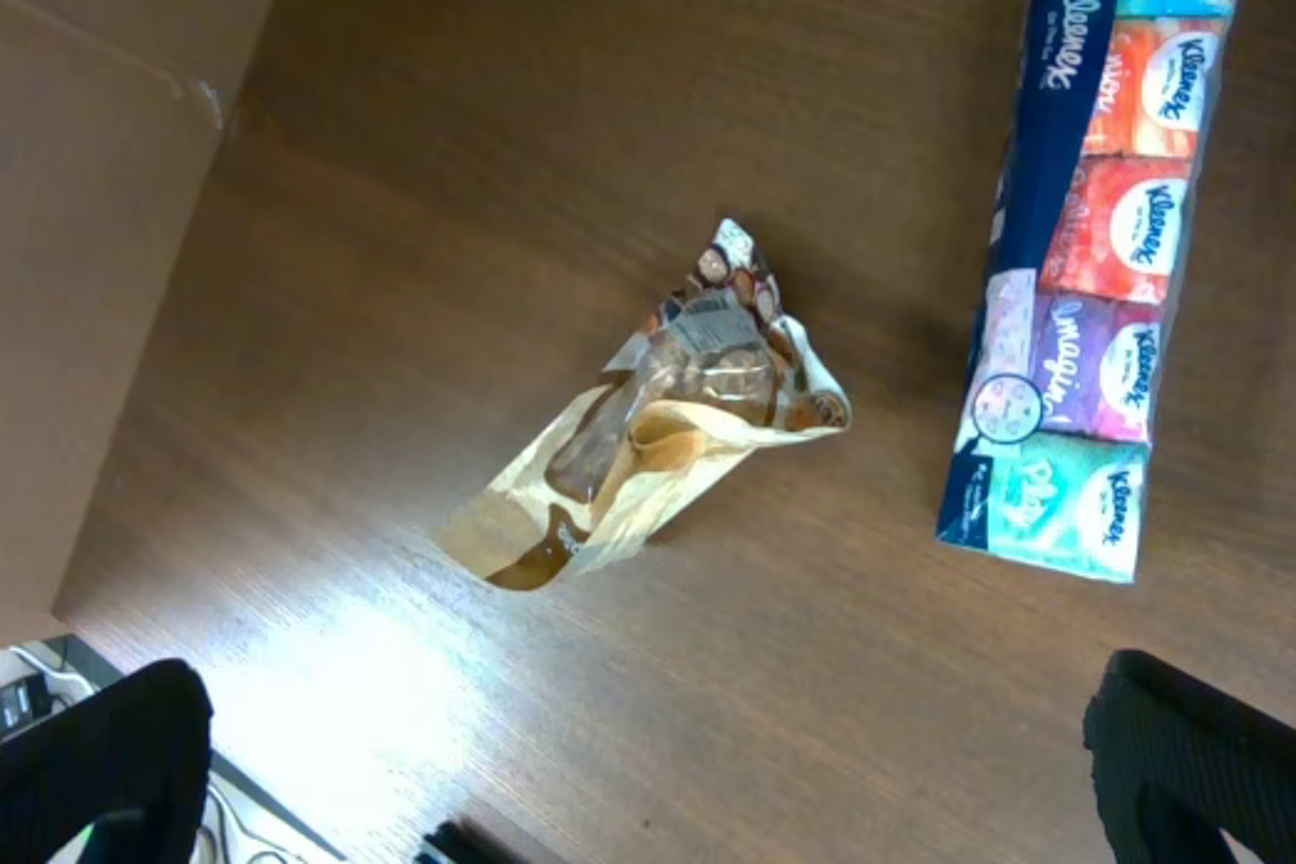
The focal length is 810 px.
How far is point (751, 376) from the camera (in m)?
0.357
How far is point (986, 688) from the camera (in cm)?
36.6
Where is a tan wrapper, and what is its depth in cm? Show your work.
Location: (721, 391)
Opposite edges: (538, 588), (791, 318)
Apparent size = √((791 - 538)² + (588 - 318)²) = 370 px
Real size ≈ 17.2 cm
Distance = focal length × real size / apparent size = 810 × 17.2 / 370 = 37.7 cm
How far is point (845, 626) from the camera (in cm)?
38.9
